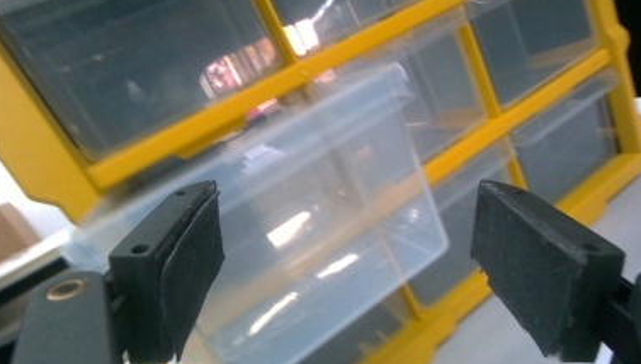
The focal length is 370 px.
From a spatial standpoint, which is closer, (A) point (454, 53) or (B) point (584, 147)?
(A) point (454, 53)

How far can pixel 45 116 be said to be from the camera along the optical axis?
157 mm

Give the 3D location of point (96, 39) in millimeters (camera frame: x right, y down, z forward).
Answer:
(-108, -68, 173)

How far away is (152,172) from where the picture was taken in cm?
18.3

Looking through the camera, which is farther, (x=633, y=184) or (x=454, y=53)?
(x=633, y=184)

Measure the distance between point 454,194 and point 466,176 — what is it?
0.055ft

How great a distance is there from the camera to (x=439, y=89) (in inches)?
9.71

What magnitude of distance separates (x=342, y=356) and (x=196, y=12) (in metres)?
0.23

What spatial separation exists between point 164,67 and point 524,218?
0.18 metres

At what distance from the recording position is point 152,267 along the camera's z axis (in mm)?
62

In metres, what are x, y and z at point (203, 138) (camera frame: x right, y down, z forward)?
(-0.061, -0.022, 0.189)

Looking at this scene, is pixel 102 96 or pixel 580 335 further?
pixel 102 96

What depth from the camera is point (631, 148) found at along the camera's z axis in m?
0.32

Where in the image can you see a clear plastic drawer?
(291, 232)

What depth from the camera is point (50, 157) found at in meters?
0.16

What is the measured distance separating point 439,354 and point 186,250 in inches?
9.31

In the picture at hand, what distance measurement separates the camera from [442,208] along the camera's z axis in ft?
0.80

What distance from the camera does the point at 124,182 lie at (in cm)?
18.0
